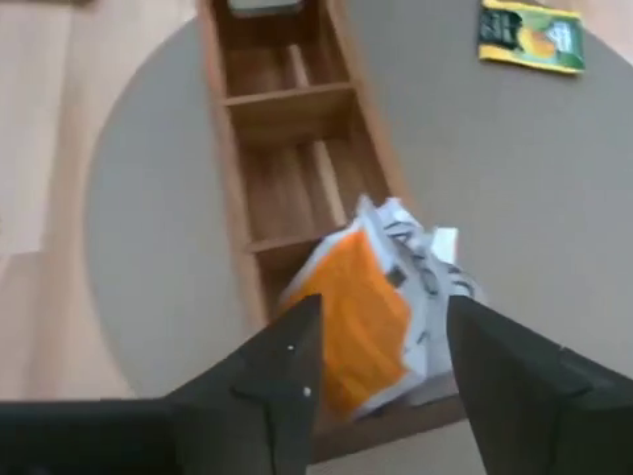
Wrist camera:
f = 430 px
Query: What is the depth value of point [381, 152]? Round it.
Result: Approx. 20 cm
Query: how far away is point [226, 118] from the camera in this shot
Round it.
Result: Approx. 21 cm
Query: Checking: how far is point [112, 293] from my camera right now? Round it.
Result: Approx. 22 cm
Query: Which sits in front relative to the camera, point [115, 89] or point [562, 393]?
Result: Point [562, 393]
